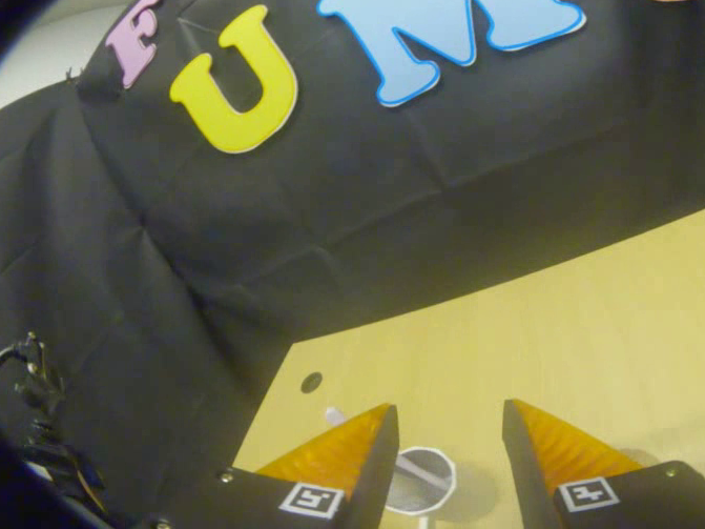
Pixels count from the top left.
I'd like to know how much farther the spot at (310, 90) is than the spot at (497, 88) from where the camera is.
My estimate is 0.12 m.
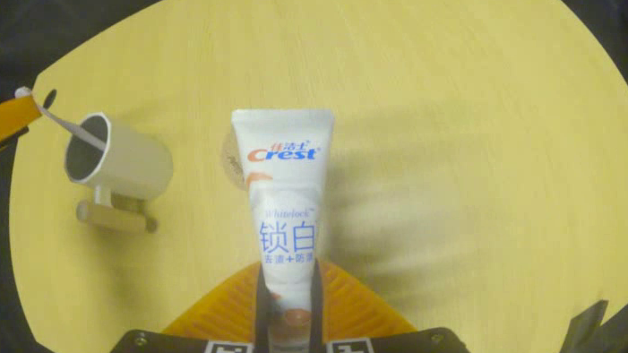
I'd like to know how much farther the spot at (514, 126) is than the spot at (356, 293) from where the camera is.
My estimate is 0.17 m.
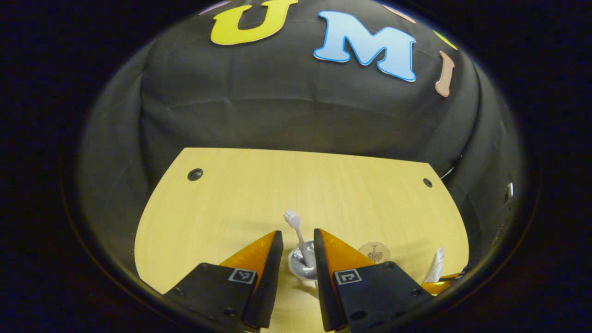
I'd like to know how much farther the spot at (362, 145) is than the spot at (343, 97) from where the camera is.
My estimate is 0.11 m.
